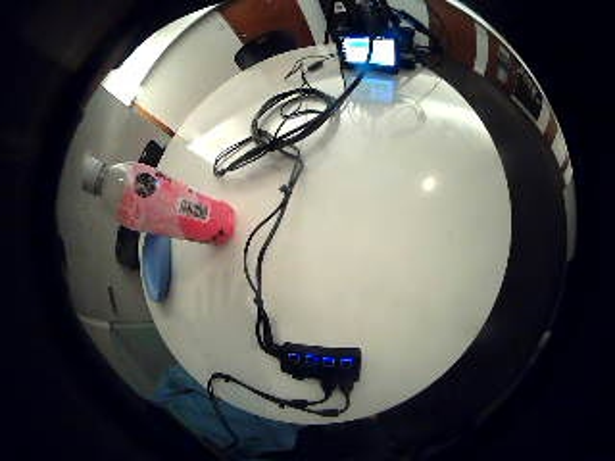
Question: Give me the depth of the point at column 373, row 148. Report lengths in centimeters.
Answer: 16.3 cm from the camera.

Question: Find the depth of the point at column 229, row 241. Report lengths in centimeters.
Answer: 19.3 cm from the camera.

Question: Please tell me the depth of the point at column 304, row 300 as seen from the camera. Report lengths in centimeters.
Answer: Depth: 14.4 cm.

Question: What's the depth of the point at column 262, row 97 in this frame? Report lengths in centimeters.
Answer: Roughly 26.7 cm.

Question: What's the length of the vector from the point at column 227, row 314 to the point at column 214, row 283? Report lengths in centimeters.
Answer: Around 5.0 cm.

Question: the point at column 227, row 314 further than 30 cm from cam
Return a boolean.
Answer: false

